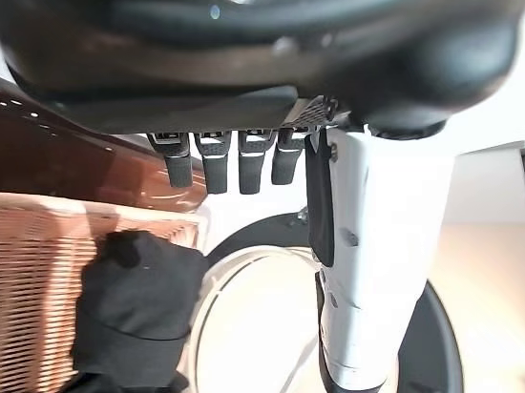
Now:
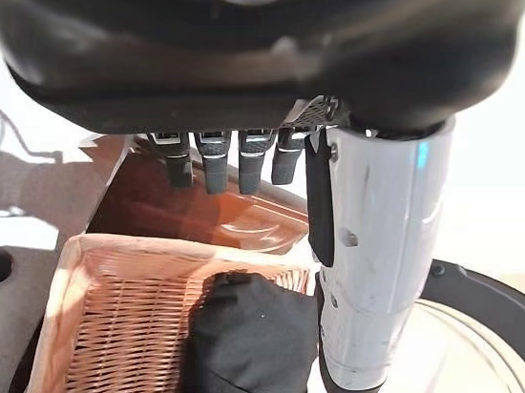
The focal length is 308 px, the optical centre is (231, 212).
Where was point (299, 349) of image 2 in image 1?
[179, 296]
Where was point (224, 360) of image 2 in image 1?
[110, 310]
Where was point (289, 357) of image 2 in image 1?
[171, 302]
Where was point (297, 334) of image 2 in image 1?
[178, 281]
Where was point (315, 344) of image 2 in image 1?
[198, 290]
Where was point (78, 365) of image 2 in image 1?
out of view
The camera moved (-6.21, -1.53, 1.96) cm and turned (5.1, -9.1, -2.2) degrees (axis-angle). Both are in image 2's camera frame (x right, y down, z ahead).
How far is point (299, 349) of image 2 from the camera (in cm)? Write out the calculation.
Match in image 1: (179, 296)
Lens distortion: small
With the camera's turn undone = (179, 296) rotated by (-5.1, 9.1, 2.2) degrees = (224, 324)
Shift in x = 224 − 299 = -75 px
Pixels from centre = 224 − 231 = -7 px
Depth = (focal length × move right − pixels from centre × move ahead) ÷ shift = (308 × (-6.21) − (-7) × 1.96) ÷ (-75) = (-1912.68 − (-13.72)) ÷ (-75) = -1898.96 ÷ (-75) = 25.3 cm
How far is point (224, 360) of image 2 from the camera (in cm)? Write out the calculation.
Match in image 1: (110, 310)
Lens distortion: small
With the camera's turn undone = (110, 310) rotated by (-5.1, 9.1, 2.2) degrees = (157, 332)
Shift in x = 157 − 224 = -67 px
Pixels from centre = 157 − 231 = -74 px
Depth = (focal length × move right − pixels from centre × move ahead) ÷ shift = (308 × (-6.21) − (-74) × 1.96) ÷ (-67) = (-1912.68 − (-145.04)) ÷ (-67) = -1767.64 ÷ (-67) = 26.4 cm
